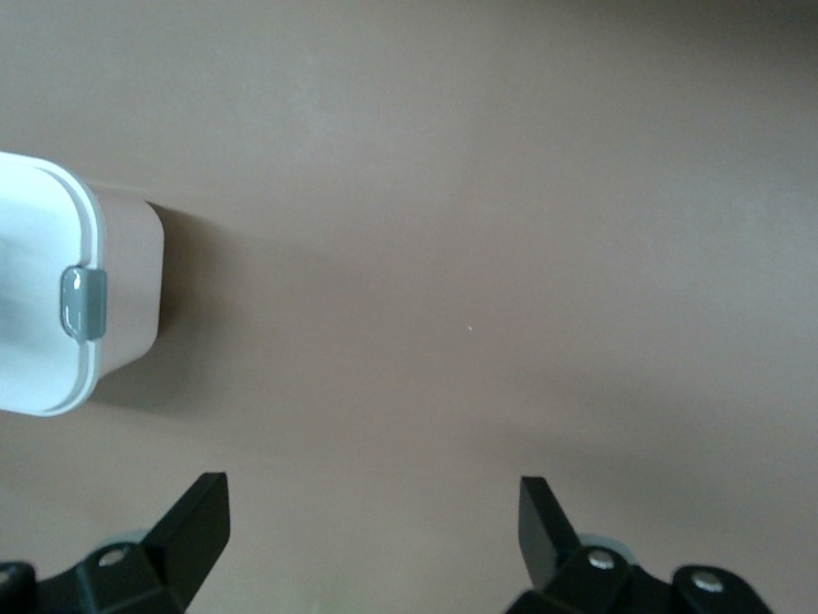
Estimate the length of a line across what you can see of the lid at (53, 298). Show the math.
Actual size ≈ 21.7 cm
Opposite edges: (53, 164), (53, 413)
Apparent size = 413 − 164 = 249 px
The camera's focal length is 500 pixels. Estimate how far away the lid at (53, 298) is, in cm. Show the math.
Depth = focal length × actual size / apparent size = 500 × 21.7 / 249 = 43.6 cm
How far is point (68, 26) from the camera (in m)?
0.552
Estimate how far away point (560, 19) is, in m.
0.490
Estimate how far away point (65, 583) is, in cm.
10.4
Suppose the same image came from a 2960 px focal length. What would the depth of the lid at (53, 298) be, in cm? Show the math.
Depth = focal length × actual size / apparent size = 2960 × 21.7 / 249 = 258.0 cm
